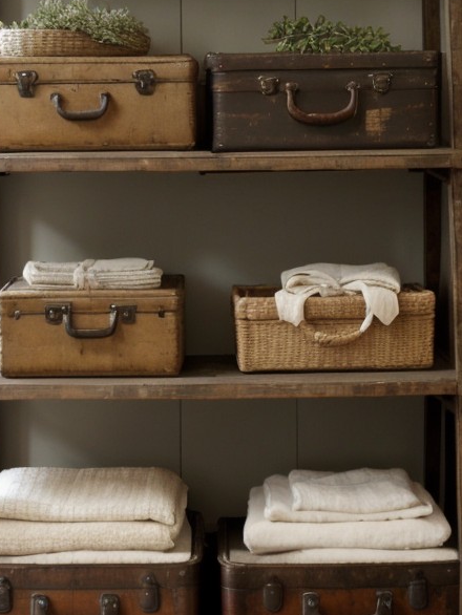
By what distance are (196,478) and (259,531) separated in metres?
0.38

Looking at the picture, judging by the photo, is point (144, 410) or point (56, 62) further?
point (144, 410)

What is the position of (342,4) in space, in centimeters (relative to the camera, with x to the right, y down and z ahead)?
(24, -64, 266)

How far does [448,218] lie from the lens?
269 cm

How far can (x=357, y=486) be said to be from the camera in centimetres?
252

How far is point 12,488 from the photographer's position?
2456 millimetres

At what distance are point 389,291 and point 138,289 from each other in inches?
18.9

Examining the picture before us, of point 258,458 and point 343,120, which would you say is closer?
point 343,120

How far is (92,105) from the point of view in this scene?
234 cm

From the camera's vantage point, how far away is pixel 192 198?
2.71 metres

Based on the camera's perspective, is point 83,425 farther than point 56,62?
Yes

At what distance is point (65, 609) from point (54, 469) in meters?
0.32

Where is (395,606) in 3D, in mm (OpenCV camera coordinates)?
(316, 576, 2421)

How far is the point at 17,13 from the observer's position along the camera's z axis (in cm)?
265

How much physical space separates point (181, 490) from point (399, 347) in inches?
21.4

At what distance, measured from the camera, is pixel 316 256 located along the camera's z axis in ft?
8.97

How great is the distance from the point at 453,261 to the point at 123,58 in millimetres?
738

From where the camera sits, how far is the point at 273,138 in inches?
93.2

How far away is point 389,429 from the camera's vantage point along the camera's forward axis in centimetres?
278

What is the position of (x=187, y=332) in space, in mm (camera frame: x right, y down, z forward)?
(-96, 54, 2729)

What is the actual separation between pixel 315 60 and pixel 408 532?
36.4 inches
